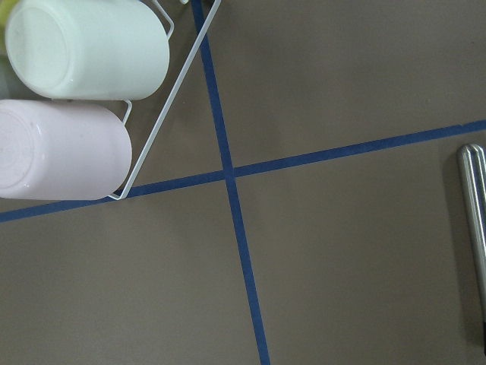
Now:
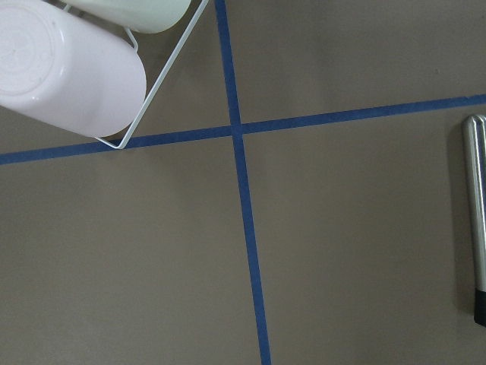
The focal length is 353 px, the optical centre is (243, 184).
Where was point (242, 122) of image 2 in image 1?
[234, 166]
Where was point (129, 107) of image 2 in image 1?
[115, 174]
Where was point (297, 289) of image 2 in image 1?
[297, 325]
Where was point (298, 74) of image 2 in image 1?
[286, 116]
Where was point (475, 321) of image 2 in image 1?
[485, 354]
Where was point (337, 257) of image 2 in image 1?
[336, 292]
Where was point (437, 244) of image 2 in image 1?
[439, 276]
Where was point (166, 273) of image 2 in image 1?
[171, 312]
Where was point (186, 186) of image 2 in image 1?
[184, 230]
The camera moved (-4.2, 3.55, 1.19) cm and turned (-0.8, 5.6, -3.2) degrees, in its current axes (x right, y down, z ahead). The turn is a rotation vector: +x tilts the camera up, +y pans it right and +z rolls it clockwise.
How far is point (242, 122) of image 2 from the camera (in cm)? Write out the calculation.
Same point in image 1: (234, 166)
Lens distortion: small
Corrected for the turn = (234, 166) rotated by (0.8, -5.6, 3.2) degrees = (200, 159)
Parallax in x = 200 - 242 = -42 px
Pixels from centre = 200 - 243 = -43 px
Depth = (focal length · move right - pixels from centre · move ahead) / parallax = (353 · (-4.2) - (-43) · 1.19) / (-42) = (-1482.6 - (-51.17)) / (-42) = -1431.43 / (-42) = 34.1 cm
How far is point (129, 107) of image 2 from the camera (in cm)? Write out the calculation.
Same point in image 1: (115, 174)
Lens distortion: small
Corrected for the turn = (115, 174) rotated by (0.8, -5.6, 3.2) degrees = (75, 160)
Parallax in x = 75 - 129 = -54 px
Pixels from centre = 75 - 243 = -168 px
Depth = (focal length · move right - pixels from centre · move ahead) / parallax = (353 · (-4.2) - (-168) · 1.19) / (-54) = (-1482.6 - (-199.92)) / (-54) = -1282.68 / (-54) = 23.8 cm
